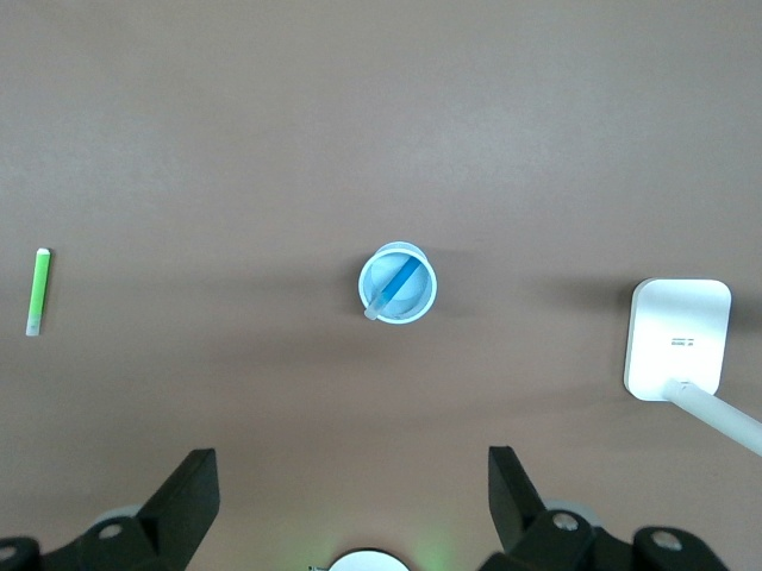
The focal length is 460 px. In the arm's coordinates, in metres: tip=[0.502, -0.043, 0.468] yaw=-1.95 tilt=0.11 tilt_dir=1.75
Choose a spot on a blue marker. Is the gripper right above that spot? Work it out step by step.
Blue marker: at (387, 296)
Spot straight below the gripper: (402, 275)
Offset right in the picture ≈ -0.019 m
Offset up in the picture ≈ -0.025 m
Picture right, in the arm's axes = (cos(yaw), sin(yaw)) = (cos(-1.95), sin(-1.95)) = (-0.370, -0.929)
Picture up, in the arm's axes = (-sin(yaw), cos(yaw)) = (0.929, -0.370)
Move = offset right × picture right + offset up × picture up = -0.019 × (-0.370, -0.929) + (-0.025) × (0.929, -0.370) = (-0.016, 0.027) m
Goal = tip + move = (0.502, -0.043) + (-0.016, 0.027) = (0.486, -0.016) m
Distance to move = √((-0.016)² + 0.027²) = 0.031 m
Lined up (within 0.02 m)? 0.031 ≥ 0.02, so no
